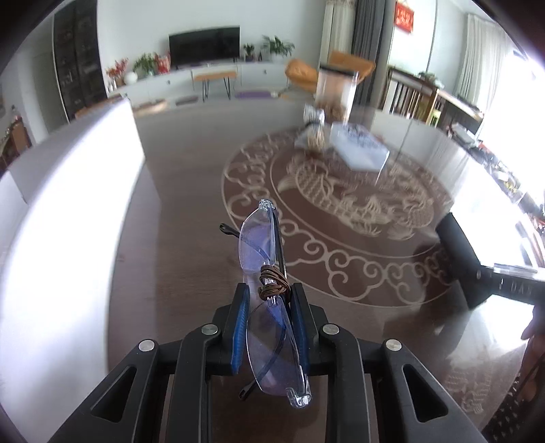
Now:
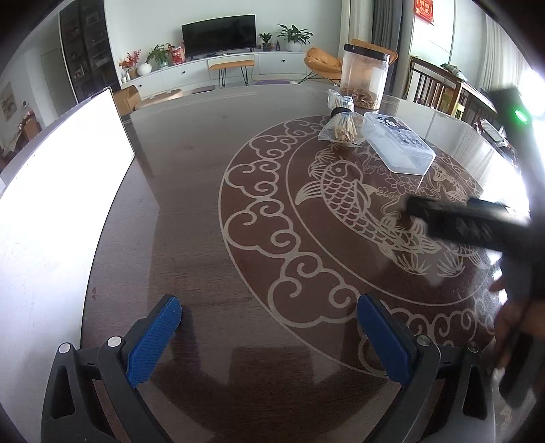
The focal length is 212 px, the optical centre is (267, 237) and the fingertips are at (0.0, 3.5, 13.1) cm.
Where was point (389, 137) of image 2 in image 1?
[350, 143]
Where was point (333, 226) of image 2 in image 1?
[305, 205]
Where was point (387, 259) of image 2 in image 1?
[345, 226]
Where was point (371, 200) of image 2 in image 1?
[333, 188]
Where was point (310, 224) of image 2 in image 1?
[289, 204]
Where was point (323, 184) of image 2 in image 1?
[298, 178]
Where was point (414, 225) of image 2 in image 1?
[368, 204]
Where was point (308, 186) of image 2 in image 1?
[286, 179]
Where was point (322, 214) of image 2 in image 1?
[297, 197]
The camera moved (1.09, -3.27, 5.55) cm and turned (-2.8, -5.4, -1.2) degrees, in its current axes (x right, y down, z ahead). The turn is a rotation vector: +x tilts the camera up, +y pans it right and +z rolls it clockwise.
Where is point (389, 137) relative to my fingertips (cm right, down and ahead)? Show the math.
Same point in image 1: (350, 143)
Lens distortion: too large to triangulate
Depth by eye ≈ 15.7 cm
Right of the camera ≈ 11.3 cm
Down from the camera ≈ -9.2 cm
Offset = (right, down, depth) - fingertips = (11.3, -9.2, 15.7) - (0.0, 3.5, 13.1) = (11.3, -12.7, 2.6) cm
Would closing now pinch that exact spot? no
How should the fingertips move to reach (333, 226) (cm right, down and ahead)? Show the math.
Same point in image 1: (305, 205)
Lens distortion: small
Corrected for the turn = (305, 205) rotated by (2.8, 5.4, 1.2) degrees = (327, 195)
Parallax in y = 195 - 226 = -31 px
Pixels from centre = 195 - 237 = -42 px
Depth = (focal length * move down - pixels from centre * move ahead) / parallax = (212 * (-3.27) - (-42) * 5.55) / (-31) = (-693.24 - (-233.1)) / (-31) = -460.14 / (-31) = 14.8 cm
Right of the camera ≈ 4.8 cm
Down from the camera ≈ -0.8 cm
Offset = (right, down, depth) - fingertips = (4.8, -0.8, 14.8) - (0.0, 3.5, 13.1) = (4.8, -4.3, 1.7) cm
Would closing now pinch that exact spot? no
